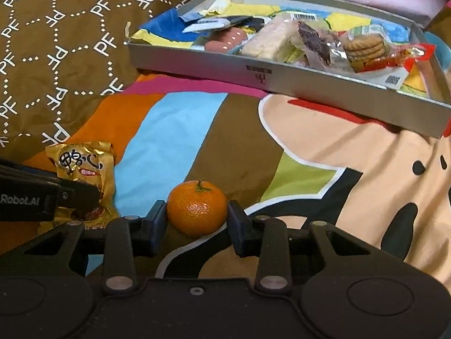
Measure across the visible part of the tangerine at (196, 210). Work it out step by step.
True span ≈ 3.1 cm
Endpoints: (196, 180), (196, 237)
Span in pixels = 237 - 180 = 57 px
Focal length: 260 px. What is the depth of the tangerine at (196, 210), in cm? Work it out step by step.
Distance = focal length · true span / span in pixels = 260 · 3.1 / 57 = 14.1 cm
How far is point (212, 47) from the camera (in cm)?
26.4
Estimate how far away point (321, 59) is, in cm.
20.8
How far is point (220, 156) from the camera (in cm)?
21.3
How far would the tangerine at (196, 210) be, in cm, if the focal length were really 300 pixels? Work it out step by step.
Distance = focal length · true span / span in pixels = 300 · 3.1 / 57 = 16.3 cm
